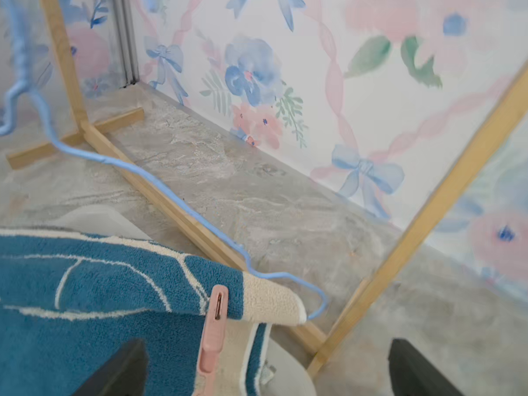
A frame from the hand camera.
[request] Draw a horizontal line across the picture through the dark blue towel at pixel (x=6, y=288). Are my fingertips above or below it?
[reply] below
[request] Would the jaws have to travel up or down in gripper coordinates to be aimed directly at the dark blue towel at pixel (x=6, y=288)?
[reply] down
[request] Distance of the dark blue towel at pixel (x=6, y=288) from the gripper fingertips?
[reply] 20 cm
